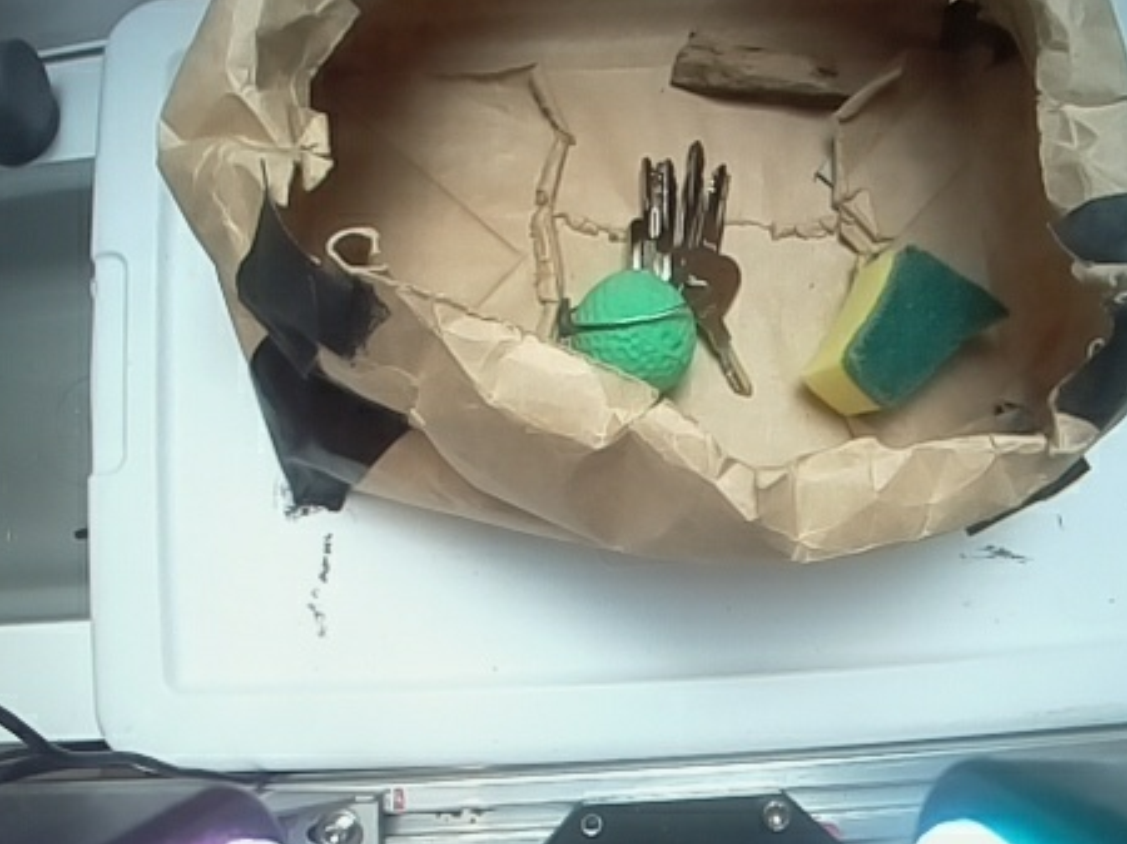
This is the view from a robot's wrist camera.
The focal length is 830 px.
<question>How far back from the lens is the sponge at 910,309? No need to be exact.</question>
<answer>26 cm</answer>
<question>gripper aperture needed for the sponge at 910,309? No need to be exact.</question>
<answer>4 cm</answer>
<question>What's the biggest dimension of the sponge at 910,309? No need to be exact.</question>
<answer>6 cm</answer>
